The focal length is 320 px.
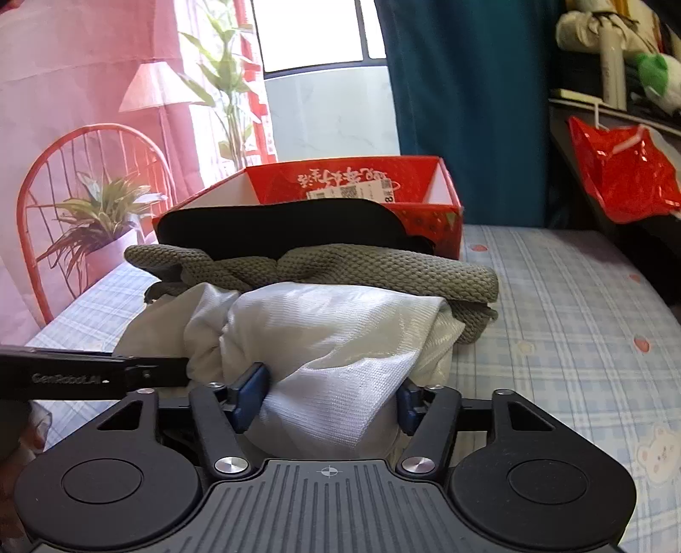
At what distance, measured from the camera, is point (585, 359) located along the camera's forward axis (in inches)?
8.78

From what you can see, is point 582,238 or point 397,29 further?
point 582,238

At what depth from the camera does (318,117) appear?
1839mm

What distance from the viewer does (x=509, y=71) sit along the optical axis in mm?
342

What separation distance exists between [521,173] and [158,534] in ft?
1.994

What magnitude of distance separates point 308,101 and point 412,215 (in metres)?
1.978

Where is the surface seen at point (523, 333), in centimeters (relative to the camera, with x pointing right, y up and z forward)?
(19.5, -3.6, 27.1)

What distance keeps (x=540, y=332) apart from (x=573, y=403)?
9.1 centimetres

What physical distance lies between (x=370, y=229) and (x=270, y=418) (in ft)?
0.493

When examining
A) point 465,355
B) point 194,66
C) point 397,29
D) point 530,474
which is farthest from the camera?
point 194,66

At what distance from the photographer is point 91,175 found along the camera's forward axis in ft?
1.533

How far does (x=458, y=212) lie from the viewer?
21.6cm

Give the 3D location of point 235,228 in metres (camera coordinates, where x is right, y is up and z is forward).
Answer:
(-0.072, 0.054, 0.240)

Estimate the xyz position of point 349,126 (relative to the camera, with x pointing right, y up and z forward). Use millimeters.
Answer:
(148, 1122, 1867)

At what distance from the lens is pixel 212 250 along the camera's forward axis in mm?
248

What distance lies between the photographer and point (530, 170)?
0.435 m

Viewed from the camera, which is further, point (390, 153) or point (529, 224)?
point (390, 153)

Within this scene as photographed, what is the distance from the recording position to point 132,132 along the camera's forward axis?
533mm

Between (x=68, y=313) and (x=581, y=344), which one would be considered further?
(x=68, y=313)

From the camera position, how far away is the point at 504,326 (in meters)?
0.285

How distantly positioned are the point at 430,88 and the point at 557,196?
12.25 inches

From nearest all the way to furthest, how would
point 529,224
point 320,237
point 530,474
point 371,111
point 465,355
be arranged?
point 530,474 → point 320,237 → point 465,355 → point 529,224 → point 371,111

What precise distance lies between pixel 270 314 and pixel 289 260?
0.081 meters
